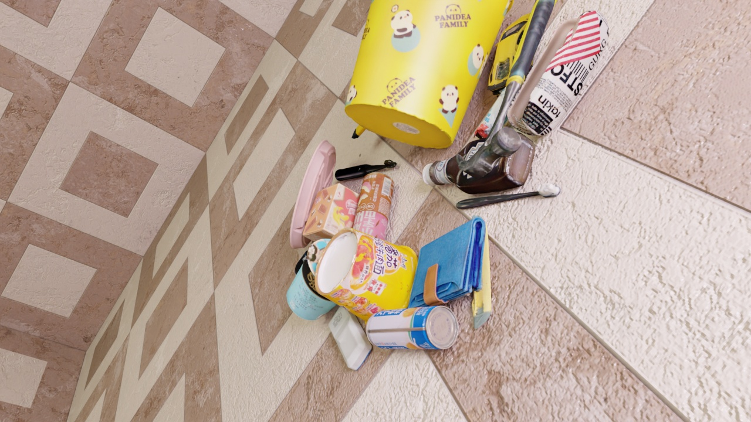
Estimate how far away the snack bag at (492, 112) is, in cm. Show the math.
Edge pixels: (506, 87), (480, 138)
Actual size across the line of sight: about 8.3 cm
Size in the image = sqrt((506 - 480)^2 + (138 - 87)^2) = 57 px
Focal length: about 540 px
Depth = focal length * actual size / size in the image = 540 * 8.3 / 57 = 78.6 cm
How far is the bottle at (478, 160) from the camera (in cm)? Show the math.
Edge pixels: (428, 184), (529, 139)
Actual size across the line of sight: about 15.8 cm
Size in the image = sqrt((529 - 428)^2 + (184 - 139)^2) = 111 px
Depth = focal length * actual size / size in the image = 540 * 15.8 / 111 = 76.9 cm
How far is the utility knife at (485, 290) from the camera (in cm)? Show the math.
Edge pixels: (486, 232), (485, 322)
Actual size across the line of sight: about 11.6 cm
Size in the image = sqrt((486 - 485)^2 + (322 - 232)^2) = 90 px
Depth = focal length * actual size / size in the image = 540 * 11.6 / 90 = 69.6 cm
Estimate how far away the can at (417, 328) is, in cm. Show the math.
Edge pixels: (365, 327), (458, 327)
Actual size across the line of sight: about 12.2 cm
Size in the image = 458 - 365 = 93 px
Depth = focal length * actual size / size in the image = 540 * 12.2 / 93 = 70.8 cm
